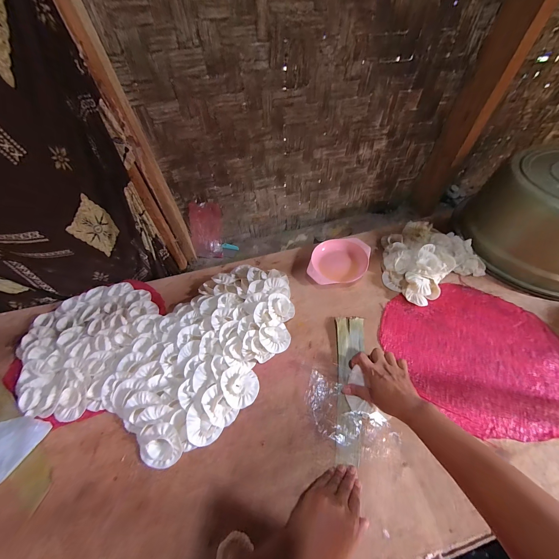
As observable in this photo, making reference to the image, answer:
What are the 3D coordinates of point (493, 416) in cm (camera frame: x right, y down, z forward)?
(38.9, 24.8, 45.2)

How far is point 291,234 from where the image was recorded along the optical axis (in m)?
0.913

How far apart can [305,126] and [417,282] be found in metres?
0.493

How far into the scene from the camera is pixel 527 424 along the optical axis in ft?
1.447

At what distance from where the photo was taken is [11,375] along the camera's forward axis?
526 mm

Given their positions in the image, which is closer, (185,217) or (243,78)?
(243,78)

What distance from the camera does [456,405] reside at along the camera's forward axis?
470 millimetres

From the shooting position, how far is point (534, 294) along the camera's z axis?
0.598 meters

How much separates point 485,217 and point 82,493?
40.50 inches

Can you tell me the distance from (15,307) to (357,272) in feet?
2.964

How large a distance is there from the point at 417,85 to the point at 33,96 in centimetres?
81.2

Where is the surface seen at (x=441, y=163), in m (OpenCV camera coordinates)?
(0.504, -0.359, 0.773)

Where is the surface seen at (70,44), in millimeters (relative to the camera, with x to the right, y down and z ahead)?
(-306, -344, 365)

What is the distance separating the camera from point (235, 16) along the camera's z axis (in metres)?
0.460

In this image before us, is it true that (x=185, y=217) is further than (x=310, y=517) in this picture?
Yes

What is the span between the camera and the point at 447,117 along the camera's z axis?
2.376 feet

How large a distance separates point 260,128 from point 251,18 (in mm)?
197

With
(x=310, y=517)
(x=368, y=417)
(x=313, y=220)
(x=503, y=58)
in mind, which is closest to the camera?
(x=310, y=517)

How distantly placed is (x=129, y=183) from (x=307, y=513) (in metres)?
0.649

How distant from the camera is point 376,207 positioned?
956mm

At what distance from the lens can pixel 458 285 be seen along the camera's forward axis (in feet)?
2.030

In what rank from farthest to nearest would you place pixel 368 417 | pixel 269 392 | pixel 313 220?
pixel 313 220 → pixel 269 392 → pixel 368 417
